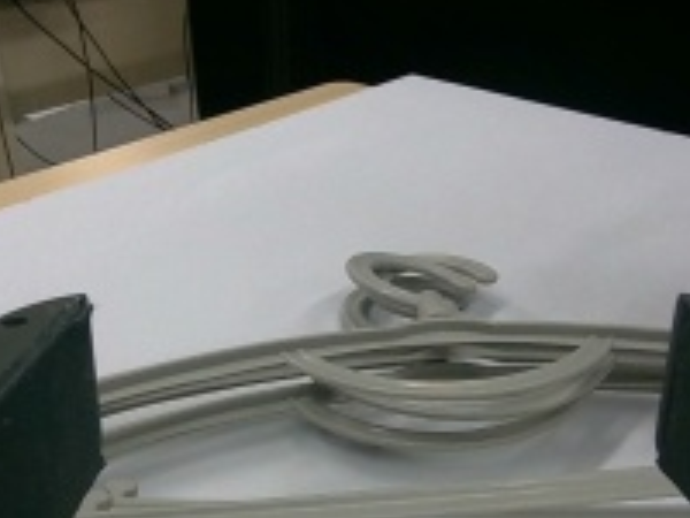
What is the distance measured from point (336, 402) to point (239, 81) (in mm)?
1440

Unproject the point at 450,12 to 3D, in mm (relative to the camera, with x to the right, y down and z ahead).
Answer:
(174, -411, 1266)

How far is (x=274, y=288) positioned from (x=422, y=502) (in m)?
0.19

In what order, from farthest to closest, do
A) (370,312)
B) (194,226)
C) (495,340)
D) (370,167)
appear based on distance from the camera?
(370,167), (194,226), (370,312), (495,340)

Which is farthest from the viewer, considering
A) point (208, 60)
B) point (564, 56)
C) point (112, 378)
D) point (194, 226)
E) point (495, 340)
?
point (208, 60)

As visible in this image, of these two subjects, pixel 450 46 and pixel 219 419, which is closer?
pixel 219 419

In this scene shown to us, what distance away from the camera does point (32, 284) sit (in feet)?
1.29

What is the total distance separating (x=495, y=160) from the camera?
54.8 centimetres

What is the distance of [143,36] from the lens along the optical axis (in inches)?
74.00

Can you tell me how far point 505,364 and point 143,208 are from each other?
276 mm

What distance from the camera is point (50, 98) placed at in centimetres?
176.7

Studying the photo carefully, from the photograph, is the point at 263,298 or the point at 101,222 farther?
the point at 101,222

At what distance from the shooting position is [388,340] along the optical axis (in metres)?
0.29

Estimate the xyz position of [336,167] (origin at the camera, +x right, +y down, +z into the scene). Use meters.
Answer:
(-0.007, -0.065, 0.538)

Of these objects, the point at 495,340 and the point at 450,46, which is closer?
the point at 495,340

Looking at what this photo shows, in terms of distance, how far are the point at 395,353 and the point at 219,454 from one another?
0.08 metres

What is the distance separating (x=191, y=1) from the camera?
4.933ft

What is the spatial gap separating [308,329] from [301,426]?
70mm

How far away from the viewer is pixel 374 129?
0.61m

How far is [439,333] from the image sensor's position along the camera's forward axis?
0.970 feet

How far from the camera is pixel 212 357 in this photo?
0.897 feet

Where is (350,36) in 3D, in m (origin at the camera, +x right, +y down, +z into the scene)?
(0.008, -0.431, 1.467)

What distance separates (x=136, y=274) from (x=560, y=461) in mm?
241
